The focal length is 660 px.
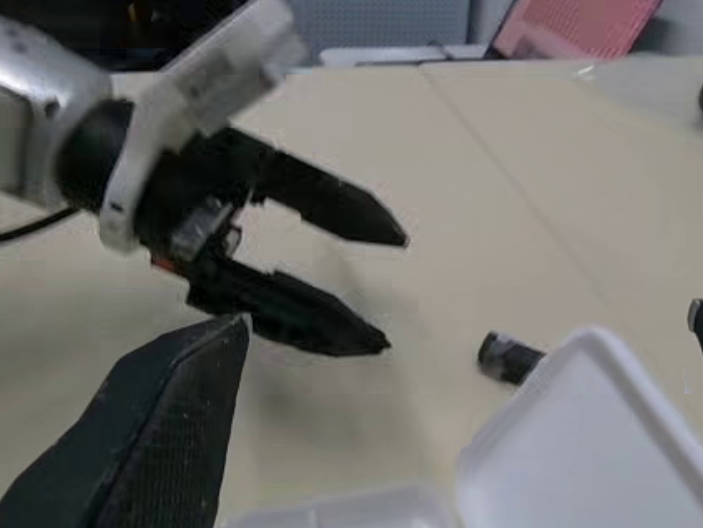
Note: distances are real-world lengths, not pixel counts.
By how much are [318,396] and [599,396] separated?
14.5cm

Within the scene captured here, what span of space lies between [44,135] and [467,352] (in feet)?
0.705

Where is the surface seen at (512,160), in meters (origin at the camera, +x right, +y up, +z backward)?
(0.135, 0.087, -0.538)

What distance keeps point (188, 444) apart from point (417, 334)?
0.275 m

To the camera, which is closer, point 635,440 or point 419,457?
point 635,440

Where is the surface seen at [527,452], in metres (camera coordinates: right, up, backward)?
(0.061, -0.065, -0.221)

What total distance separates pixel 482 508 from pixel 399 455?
0.058 m

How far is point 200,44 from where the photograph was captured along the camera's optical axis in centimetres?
22.0

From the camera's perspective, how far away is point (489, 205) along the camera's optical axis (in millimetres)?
472

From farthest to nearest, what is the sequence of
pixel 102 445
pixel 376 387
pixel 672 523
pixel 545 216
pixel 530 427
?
1. pixel 545 216
2. pixel 376 387
3. pixel 530 427
4. pixel 672 523
5. pixel 102 445

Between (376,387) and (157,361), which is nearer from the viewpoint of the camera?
(157,361)

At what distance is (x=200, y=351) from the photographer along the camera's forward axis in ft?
0.279

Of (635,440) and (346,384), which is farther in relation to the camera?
(346,384)

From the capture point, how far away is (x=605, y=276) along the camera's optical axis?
39.8 centimetres

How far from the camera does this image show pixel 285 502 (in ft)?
0.859

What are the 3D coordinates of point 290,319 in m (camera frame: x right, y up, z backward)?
(-0.023, -0.021, -0.250)

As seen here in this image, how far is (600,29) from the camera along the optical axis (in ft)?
2.953

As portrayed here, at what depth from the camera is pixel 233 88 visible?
0.223 meters

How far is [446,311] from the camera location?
36.5 centimetres

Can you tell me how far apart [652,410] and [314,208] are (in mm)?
175

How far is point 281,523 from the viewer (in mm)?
251

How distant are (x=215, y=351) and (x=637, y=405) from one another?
144mm

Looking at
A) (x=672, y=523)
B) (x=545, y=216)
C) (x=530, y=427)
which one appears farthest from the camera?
(x=545, y=216)
